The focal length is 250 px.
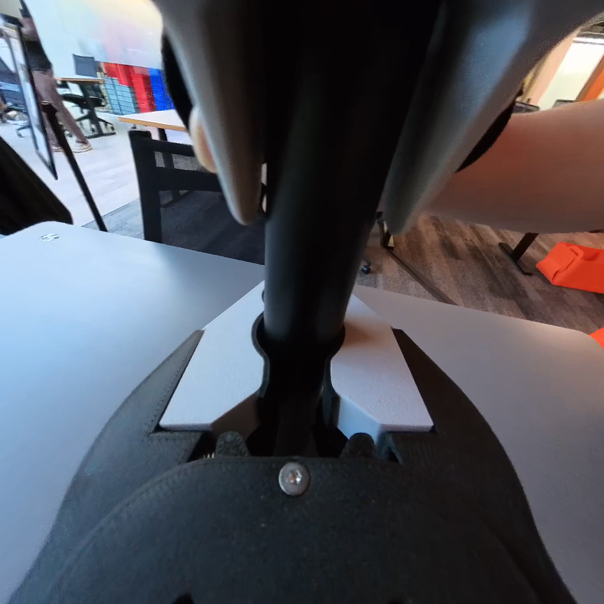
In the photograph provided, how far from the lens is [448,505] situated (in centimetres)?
4.7

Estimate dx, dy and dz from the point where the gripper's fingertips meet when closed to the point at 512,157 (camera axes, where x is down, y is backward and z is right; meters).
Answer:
(-0.083, -0.018, 0.142)

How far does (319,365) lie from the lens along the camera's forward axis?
0.305 ft

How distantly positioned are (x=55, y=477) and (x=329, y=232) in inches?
14.65

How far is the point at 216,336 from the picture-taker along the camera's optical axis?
0.092 meters

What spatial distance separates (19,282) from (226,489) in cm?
63.8

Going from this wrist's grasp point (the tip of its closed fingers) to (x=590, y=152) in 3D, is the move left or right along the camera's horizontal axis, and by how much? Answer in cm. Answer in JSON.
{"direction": "right", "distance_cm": 18.7}

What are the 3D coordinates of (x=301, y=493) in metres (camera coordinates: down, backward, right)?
(0.037, -0.049, 0.000)

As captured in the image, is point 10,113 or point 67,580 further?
point 10,113

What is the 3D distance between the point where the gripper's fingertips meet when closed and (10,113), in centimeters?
730.1

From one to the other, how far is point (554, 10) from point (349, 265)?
0.169ft

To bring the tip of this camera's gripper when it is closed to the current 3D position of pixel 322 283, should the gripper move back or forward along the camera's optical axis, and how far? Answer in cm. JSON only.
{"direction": "back", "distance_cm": 8.1}

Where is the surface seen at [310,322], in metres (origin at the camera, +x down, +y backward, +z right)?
(0.007, -0.080, 0.003)

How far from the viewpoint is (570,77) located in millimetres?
4037

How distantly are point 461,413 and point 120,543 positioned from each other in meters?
0.076

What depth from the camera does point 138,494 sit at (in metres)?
0.049

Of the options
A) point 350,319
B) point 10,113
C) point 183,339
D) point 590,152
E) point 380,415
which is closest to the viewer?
point 380,415

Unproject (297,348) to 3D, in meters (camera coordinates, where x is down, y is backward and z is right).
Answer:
(0.016, -0.087, -0.002)

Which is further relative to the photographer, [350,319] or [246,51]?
[350,319]

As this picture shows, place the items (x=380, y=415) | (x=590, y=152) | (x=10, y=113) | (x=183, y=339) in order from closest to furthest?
(x=380, y=415) < (x=590, y=152) < (x=183, y=339) < (x=10, y=113)

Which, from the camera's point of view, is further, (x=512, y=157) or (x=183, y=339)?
(x=183, y=339)

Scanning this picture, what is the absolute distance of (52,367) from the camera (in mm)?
339

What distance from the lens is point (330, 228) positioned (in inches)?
2.46

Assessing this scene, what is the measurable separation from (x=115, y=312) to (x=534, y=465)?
0.627 metres

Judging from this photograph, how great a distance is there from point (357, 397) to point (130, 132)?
703 mm

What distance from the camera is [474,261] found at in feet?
7.640

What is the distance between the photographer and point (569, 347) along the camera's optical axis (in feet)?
1.523
